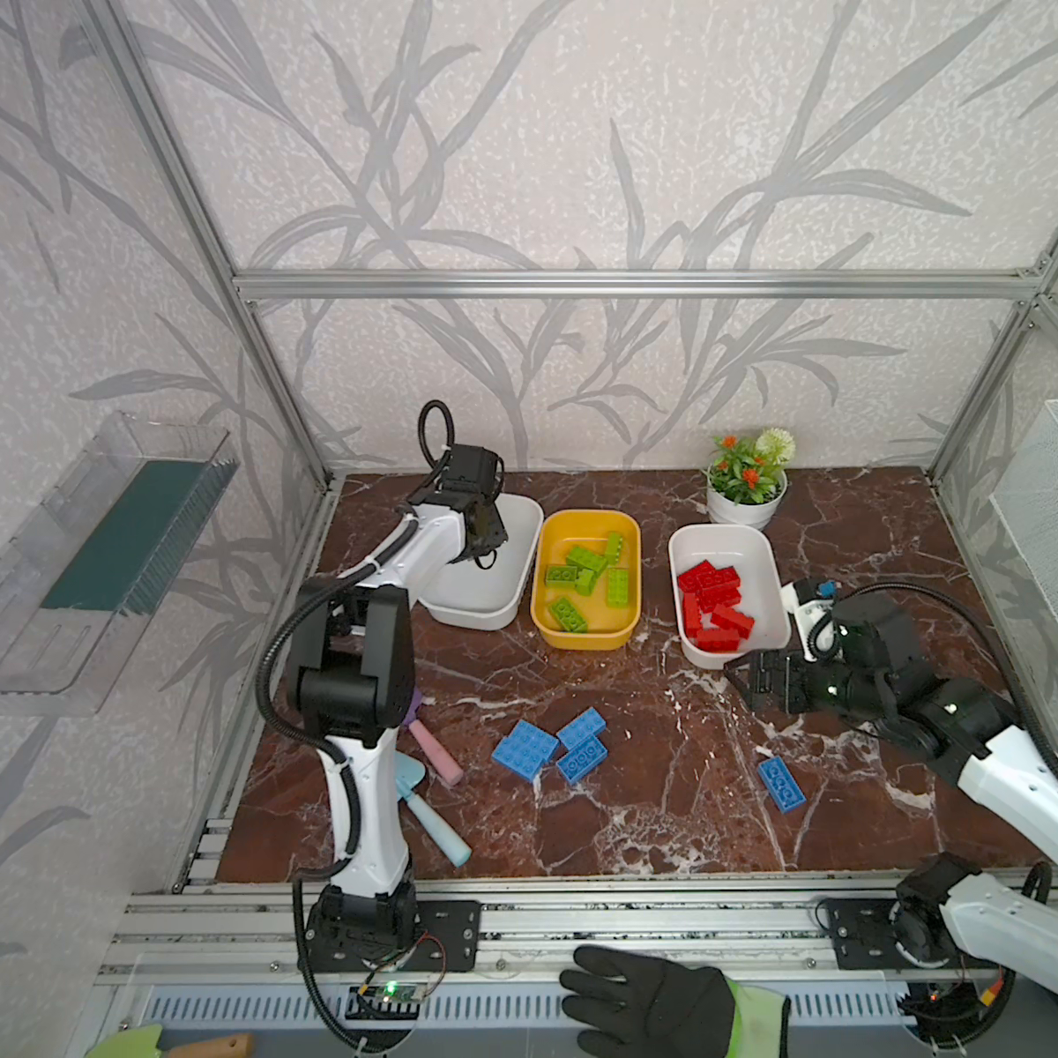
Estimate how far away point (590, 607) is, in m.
1.034
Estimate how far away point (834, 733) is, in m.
0.912
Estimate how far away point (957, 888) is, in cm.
64.5
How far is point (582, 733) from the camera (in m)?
0.895
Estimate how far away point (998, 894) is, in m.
0.615
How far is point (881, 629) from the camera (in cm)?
57.6
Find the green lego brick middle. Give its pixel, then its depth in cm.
(619, 594), 103.3 cm
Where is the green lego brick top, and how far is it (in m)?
(594, 560), 1.082 m
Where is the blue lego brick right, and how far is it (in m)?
(784, 789), 0.843 m
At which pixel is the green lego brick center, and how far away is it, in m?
(570, 618), 1.002 m
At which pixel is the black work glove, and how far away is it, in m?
(612, 997), 0.700 m
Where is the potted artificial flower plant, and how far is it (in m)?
(746, 480), 1.015 m
